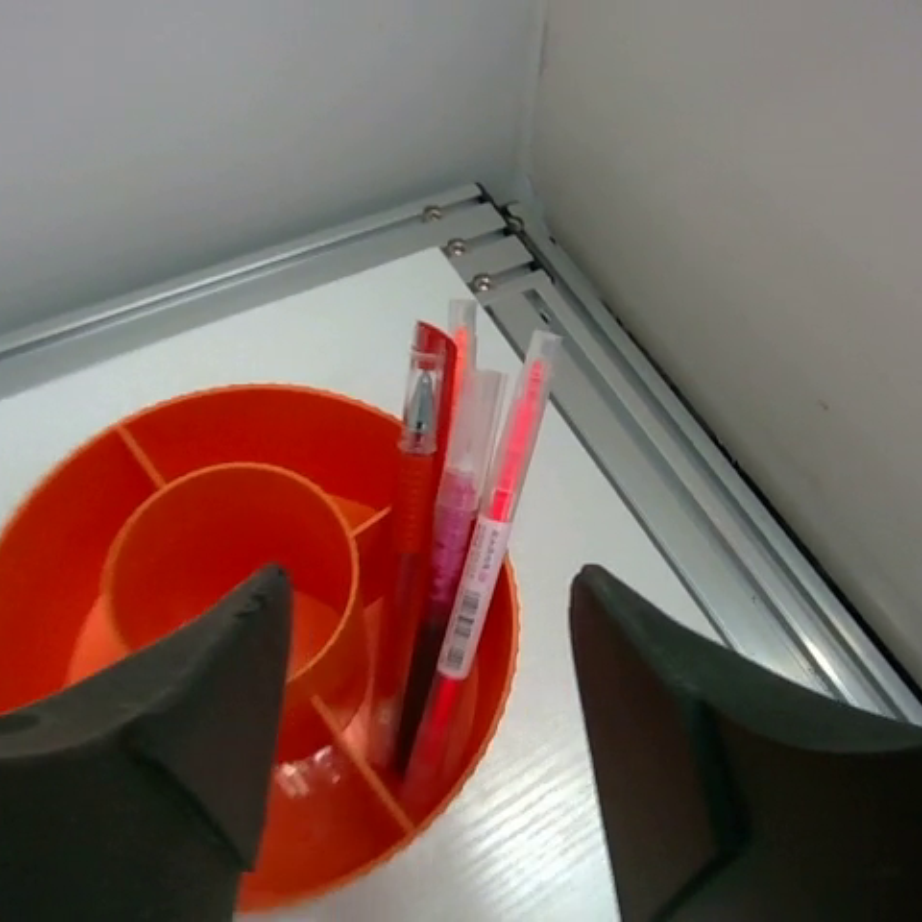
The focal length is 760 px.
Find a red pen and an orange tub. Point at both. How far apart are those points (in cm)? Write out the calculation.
Red pen: at (515, 450), depth ≈ 20.9 cm
Orange tub: at (212, 485), depth ≈ 20.1 cm
Gap across the image ≈ 8.2 cm
Depth gap = 20.9 - 20.1 = 0.8 cm
Straight-line distance = √(gap across the image² + depth gap²) = √(8.2² + 0.8²) = 8.2 cm
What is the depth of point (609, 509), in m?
0.335
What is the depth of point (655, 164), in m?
0.373
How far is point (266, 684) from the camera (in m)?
0.122
